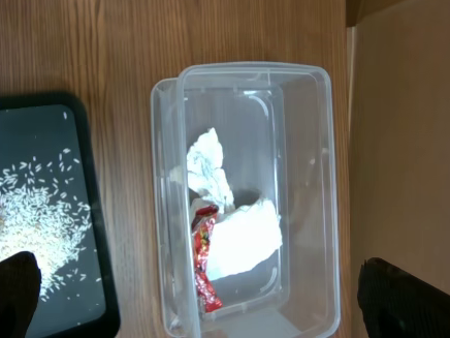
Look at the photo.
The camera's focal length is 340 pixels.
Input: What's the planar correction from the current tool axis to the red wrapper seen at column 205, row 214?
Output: 0.5 centimetres right / 15.8 centimetres down
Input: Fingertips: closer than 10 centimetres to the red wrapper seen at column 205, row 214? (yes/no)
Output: no
